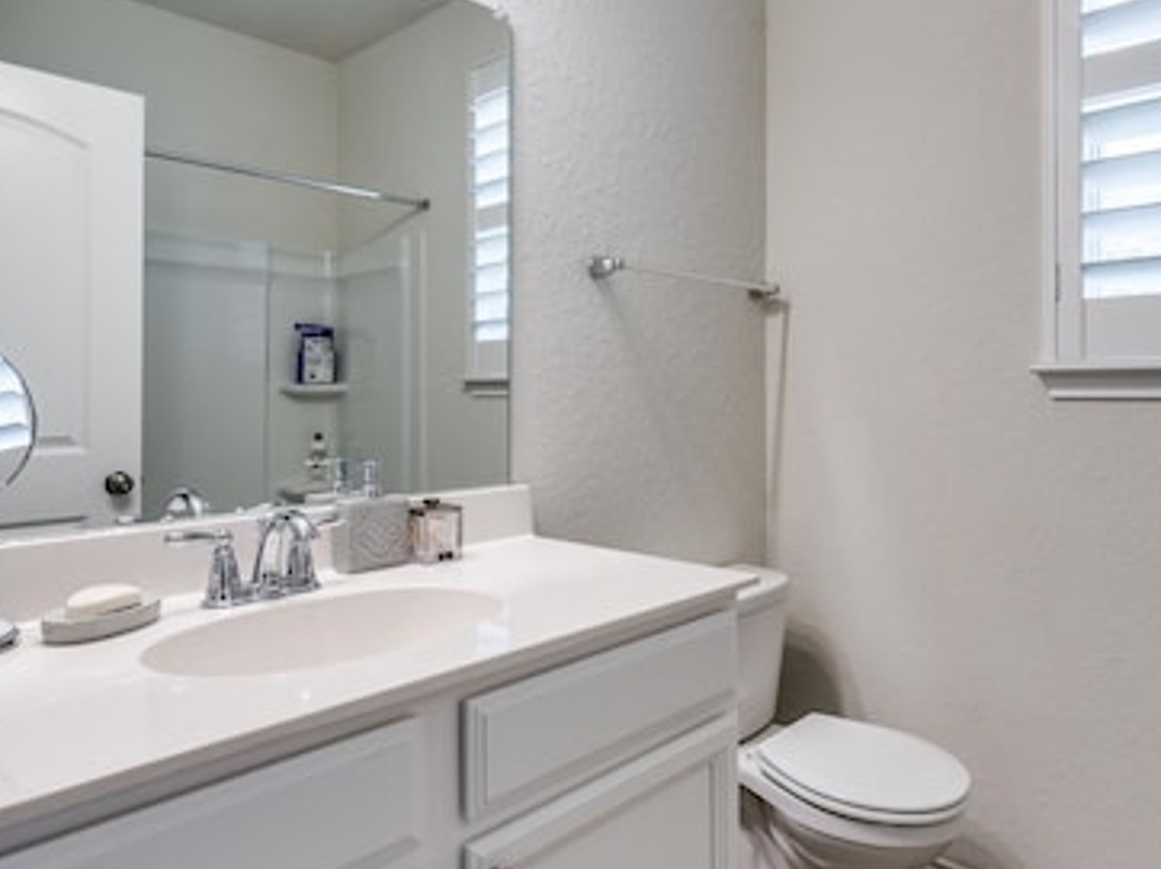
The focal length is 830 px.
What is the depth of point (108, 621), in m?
0.91
